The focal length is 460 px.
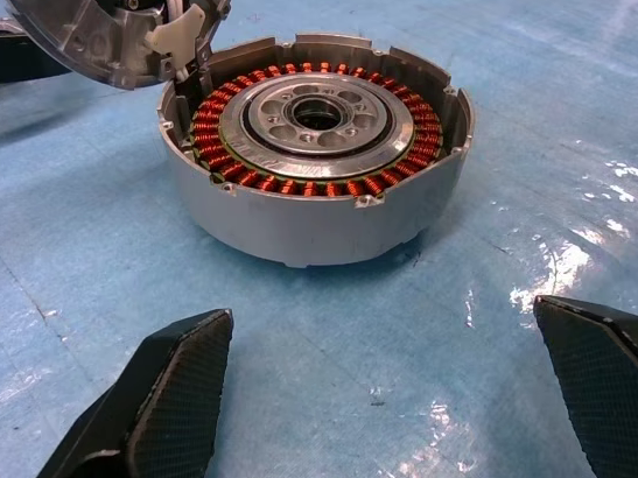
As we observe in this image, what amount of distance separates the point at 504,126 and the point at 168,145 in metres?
0.132

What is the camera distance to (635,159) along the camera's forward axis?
179 millimetres

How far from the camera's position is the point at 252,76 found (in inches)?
6.38

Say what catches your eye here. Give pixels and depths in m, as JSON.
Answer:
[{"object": "motor housing", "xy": [316, 149], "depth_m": 0.129}]

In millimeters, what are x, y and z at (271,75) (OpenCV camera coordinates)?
(-16, -57, 162)

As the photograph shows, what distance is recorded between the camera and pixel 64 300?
0.120 m

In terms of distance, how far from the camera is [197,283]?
4.96 inches

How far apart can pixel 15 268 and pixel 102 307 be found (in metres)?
0.029

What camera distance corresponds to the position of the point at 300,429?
10.0cm

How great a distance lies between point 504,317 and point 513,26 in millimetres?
215

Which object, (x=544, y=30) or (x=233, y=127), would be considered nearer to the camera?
(x=233, y=127)

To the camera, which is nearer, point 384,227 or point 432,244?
point 384,227

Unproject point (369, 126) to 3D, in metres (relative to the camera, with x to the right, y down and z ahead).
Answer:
(0.015, -0.034, 0.138)

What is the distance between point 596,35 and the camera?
265mm

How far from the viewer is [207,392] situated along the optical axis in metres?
0.091

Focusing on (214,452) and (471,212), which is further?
(471,212)

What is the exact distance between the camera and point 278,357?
11.2 cm

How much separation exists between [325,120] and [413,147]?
30mm
